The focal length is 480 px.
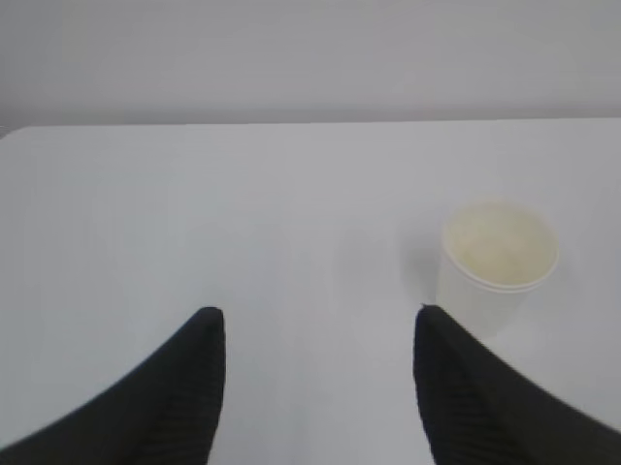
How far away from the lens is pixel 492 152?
1.591ft

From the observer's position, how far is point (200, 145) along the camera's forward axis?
0.505m

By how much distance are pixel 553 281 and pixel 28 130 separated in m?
0.548

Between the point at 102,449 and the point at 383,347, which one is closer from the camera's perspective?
the point at 102,449

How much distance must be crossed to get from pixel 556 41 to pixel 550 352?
304 mm

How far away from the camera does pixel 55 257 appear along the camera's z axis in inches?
16.16

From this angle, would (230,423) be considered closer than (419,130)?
Yes

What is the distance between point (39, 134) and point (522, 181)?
50.7 centimetres

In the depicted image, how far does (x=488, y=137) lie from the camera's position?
0.501 metres

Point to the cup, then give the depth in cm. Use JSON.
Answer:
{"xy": [497, 260], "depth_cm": 32.6}

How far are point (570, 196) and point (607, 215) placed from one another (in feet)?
0.113

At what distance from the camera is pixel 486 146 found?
49.1cm

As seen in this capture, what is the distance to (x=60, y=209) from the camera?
1.471 ft

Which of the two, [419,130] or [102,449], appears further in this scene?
[419,130]

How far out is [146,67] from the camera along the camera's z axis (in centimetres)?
50.3

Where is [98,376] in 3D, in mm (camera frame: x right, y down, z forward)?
(-148, 112, 337)

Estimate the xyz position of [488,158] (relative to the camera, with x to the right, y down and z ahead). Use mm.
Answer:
(178, -58, 480)

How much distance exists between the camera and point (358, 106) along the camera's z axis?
531 mm
